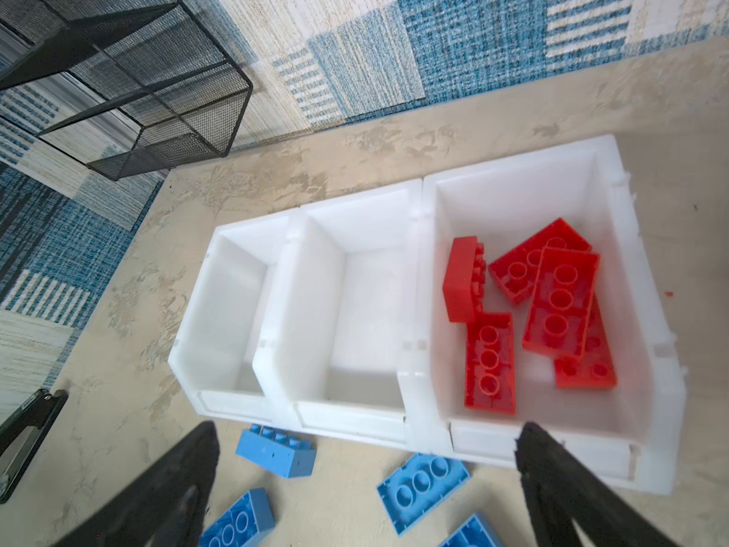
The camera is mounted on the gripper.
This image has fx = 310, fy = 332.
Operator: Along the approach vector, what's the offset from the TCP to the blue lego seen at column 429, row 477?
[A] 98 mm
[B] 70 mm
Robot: B
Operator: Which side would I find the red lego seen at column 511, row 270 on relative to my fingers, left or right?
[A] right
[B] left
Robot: A
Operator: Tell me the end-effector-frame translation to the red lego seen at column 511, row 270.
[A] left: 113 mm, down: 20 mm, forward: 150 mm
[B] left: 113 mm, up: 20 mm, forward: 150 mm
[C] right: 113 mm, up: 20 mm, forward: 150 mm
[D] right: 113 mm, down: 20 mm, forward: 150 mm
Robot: D
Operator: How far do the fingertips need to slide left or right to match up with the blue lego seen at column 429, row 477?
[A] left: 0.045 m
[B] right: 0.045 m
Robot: B
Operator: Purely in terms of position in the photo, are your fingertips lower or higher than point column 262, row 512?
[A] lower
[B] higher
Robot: B
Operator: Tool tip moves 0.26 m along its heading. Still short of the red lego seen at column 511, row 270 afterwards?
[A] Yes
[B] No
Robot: B
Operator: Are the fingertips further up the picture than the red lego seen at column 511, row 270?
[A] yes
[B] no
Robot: B
